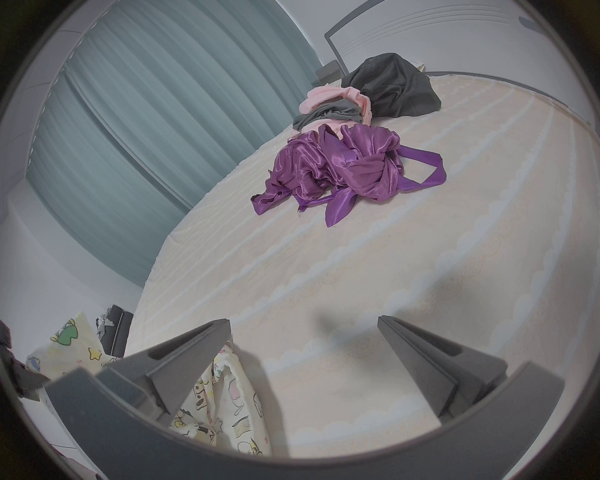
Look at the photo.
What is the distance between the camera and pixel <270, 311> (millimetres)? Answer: 184 mm
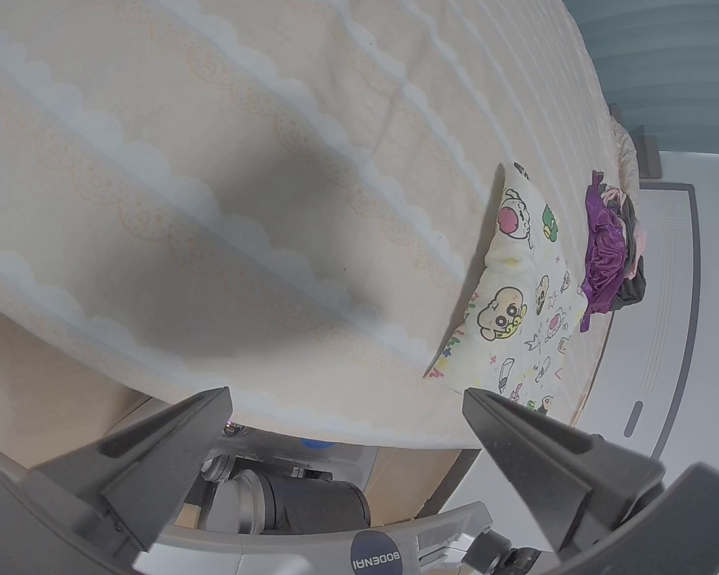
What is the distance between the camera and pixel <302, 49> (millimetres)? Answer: 105 mm
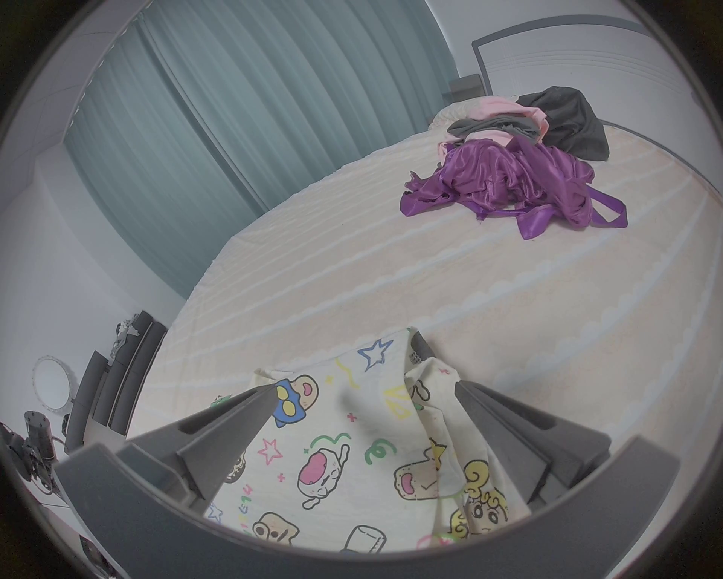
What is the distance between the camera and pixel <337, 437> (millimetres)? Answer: 115 mm
